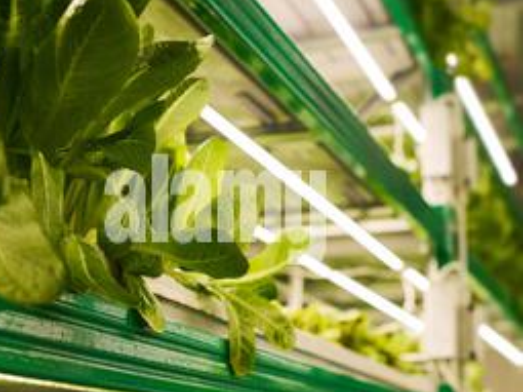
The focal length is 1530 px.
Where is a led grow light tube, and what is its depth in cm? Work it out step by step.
Position in the image: (300, 187)
Edge pixels: (204, 109), (400, 267)
Apparent span = sqrt((400 - 204)^2 + (267 - 109)^2) = 252 px
Real span ≈ 65.0 cm
Distance from the camera = focal length * real span / apparent span = 1530 * 65.0 / 252 = 394.6 cm
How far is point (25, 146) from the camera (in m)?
2.296
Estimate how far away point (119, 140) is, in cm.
242.9
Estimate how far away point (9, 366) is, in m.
2.343
